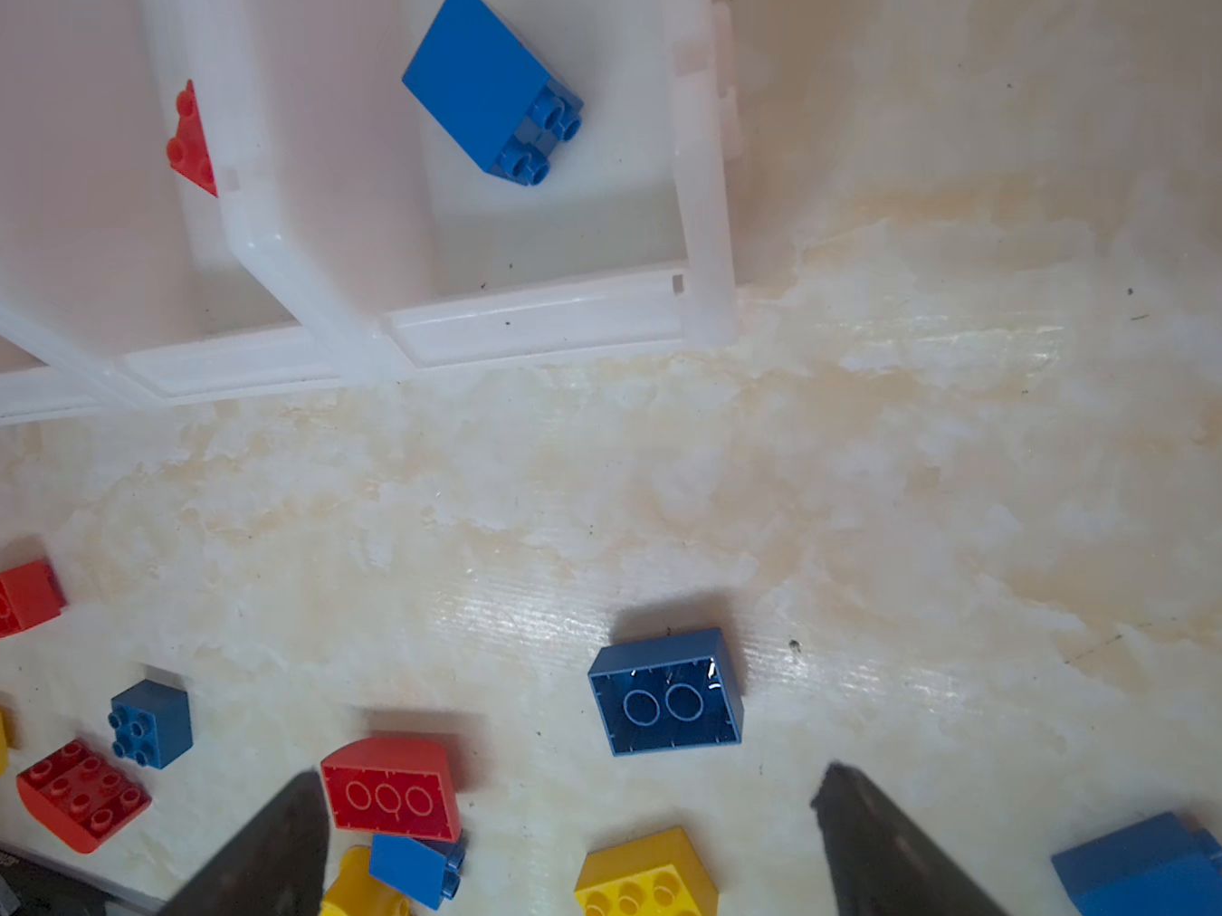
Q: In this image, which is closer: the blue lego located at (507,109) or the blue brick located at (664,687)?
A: the blue lego
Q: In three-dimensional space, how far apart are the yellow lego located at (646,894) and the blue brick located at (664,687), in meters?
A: 0.087 m
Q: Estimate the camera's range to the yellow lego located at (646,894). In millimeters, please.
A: 238 mm
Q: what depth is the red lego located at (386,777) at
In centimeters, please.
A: 26.6 cm
